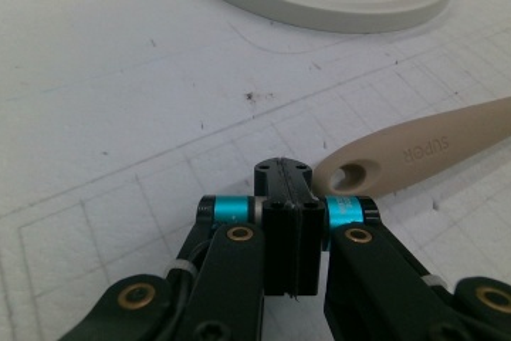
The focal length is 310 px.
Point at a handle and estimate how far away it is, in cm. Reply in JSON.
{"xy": [399, 155], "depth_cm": 11.0}
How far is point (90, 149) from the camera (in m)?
0.12
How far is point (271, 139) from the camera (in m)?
0.13
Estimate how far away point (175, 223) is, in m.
0.11
